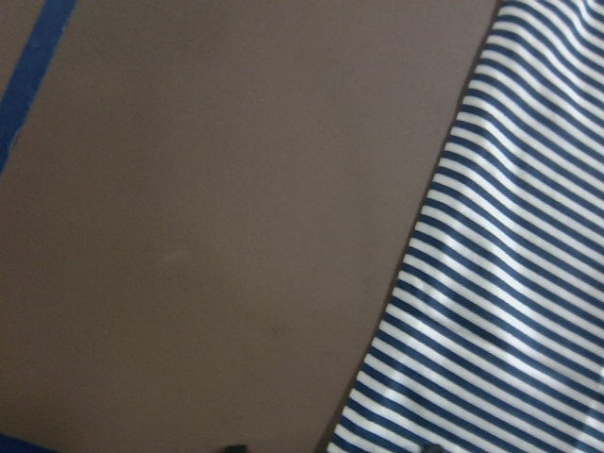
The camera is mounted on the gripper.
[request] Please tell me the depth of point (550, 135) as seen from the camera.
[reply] I'd estimate 16.5 centimetres.
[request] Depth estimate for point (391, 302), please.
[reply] Roughly 15.6 centimetres from the viewpoint.
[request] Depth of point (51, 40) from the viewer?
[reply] Roughly 15.1 centimetres from the viewpoint.
